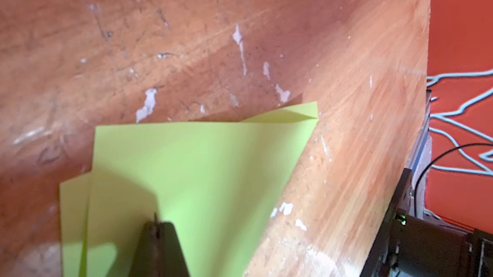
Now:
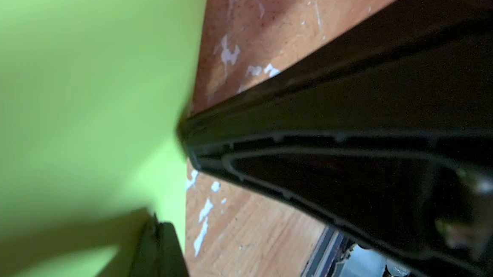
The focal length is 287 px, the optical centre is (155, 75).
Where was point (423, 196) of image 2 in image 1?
moved
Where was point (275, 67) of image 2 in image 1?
[288, 203]
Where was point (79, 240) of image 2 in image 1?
out of view
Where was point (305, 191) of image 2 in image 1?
moved
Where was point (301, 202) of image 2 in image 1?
moved
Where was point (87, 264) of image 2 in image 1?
out of view
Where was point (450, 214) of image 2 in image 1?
moved
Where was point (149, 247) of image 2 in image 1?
on the gripper
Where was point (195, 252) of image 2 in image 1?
out of view
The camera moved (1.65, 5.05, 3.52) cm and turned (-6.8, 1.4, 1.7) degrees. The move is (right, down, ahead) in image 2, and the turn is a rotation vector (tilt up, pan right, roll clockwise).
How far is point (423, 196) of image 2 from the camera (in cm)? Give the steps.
In image 1: it moved, so can't triangulate
Depth ≈ 7.6 cm
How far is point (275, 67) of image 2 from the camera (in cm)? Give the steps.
In image 1: (288, 203)
Lens distortion: small, but non-square pixels can throw off triangulation
Depth ≈ 14.0 cm
